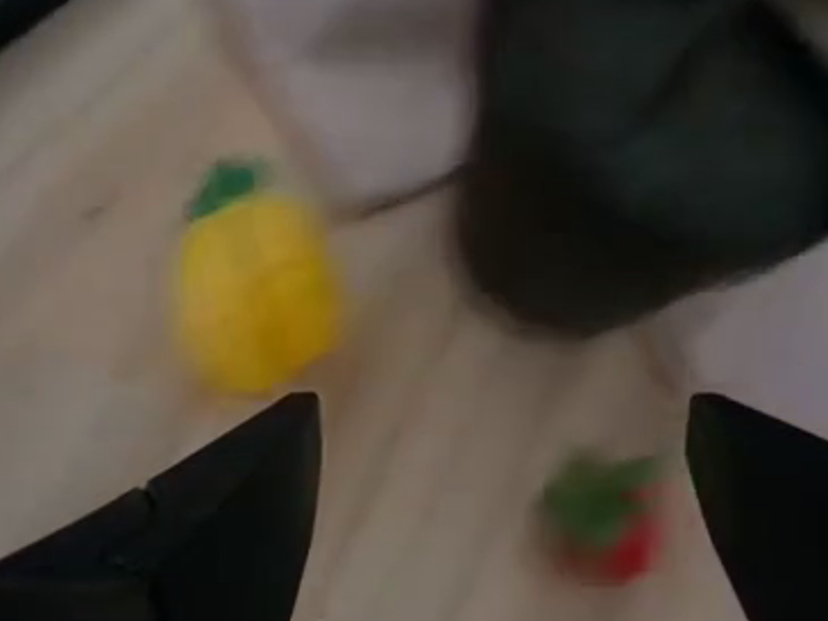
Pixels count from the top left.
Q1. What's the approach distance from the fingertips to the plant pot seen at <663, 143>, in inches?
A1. About 4.0in

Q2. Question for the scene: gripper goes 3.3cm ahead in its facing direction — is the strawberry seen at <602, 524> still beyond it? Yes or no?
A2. Yes

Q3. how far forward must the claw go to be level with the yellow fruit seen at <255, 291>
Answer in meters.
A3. About 0.086m

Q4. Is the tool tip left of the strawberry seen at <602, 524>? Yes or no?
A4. Yes

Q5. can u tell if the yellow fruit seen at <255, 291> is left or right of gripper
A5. Left

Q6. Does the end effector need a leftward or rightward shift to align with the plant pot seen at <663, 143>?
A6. Right

